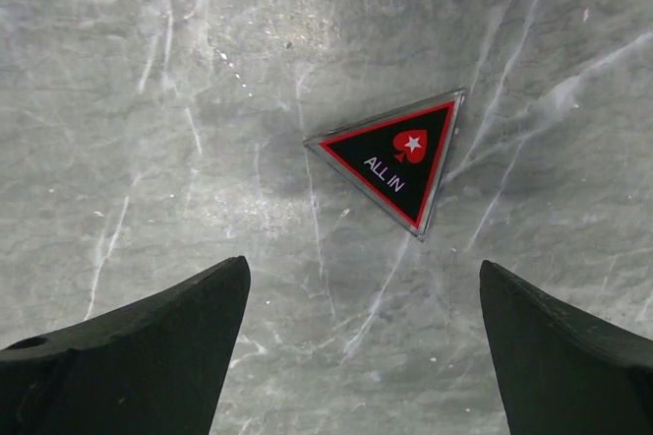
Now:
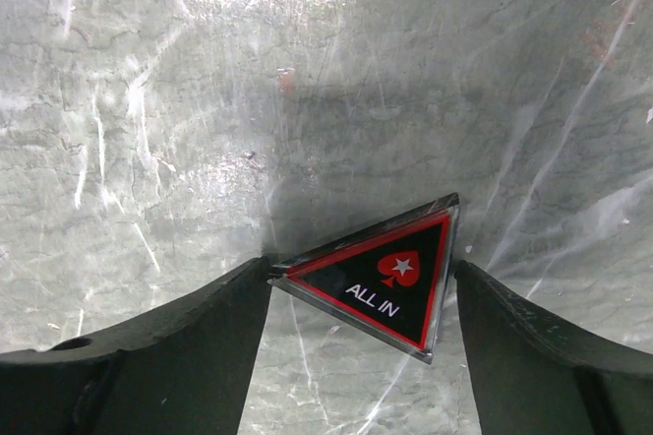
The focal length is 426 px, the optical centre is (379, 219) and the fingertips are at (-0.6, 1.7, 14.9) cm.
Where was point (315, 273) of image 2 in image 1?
[340, 142]
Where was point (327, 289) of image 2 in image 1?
[349, 159]
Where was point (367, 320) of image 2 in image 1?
[376, 194]
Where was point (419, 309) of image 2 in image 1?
[420, 187]
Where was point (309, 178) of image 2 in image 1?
[332, 66]
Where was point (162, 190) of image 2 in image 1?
[214, 76]
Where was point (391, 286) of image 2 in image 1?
[401, 162]
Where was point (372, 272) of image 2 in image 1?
[387, 146]
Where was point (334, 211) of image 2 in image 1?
[351, 95]
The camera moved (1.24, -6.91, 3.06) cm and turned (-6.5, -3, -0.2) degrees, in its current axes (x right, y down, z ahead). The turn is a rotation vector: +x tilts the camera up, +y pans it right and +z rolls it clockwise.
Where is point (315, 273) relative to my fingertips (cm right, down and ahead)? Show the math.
Match in image 1: (340, 142)
Lens distortion: small
Without the rotation = (340, 142) rotated by (6.5, 3, 0.2) degrees = (362, 91)
Disparity in y = 91 - 273 = -182 px
Pixels from centre = 91 - 219 = -128 px
Depth = (focal length × move down - pixels from centre × move ahead) / disparity = (426 × (-6.91) - (-128) × 3.06) / (-182) = (-2943.66 - (-391.68)) / (-182) = -2551.98 / (-182) = 14.0 cm
Right of the camera = (x - centre x) × depth / focal length = (315 - 379) × 14.0 / 426 = -2.1 cm
Down from the camera = (y - centre y) × depth / focal length = (273 - 219) × 14.0 / 426 = 1.8 cm
From the fingertips = (right, down, depth) - fingertips = (-2.1, 1.8, 14.0) - (-0.6, 1.7, 14.9) = (-1.5, 0.1, -0.9) cm
Would closing now pinch that exact spot? yes
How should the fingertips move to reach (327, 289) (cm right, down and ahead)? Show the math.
Match in image 1: (349, 159)
Lens distortion: small
Without the rotation = (349, 159) rotated by (6.5, 3, 0.2) degrees = (371, 109)
Disparity in y = 109 - 289 = -180 px
Pixels from centre = 109 - 219 = -110 px
Depth = (focal length × move down - pixels from centre × move ahead) / disparity = (426 × (-6.91) - (-110) × 3.06) / (-180) = (-2943.66 - (-336.6)) / (-180) = -2607.06 / (-180) = 14.5 cm
Right of the camera = (x - centre x) × depth / focal length = (327 - 379) × 14.5 / 426 = -1.8 cm
Down from the camera = (y - centre y) × depth / focal length = (289 - 219) × 14.5 / 426 = 2.4 cm
From the fingertips = (right, down, depth) - fingertips = (-1.8, 2.4, 14.5) - (-0.6, 1.7, 14.9) = (-1.2, 0.7, -0.4) cm
Would closing now pinch that exact spot? yes
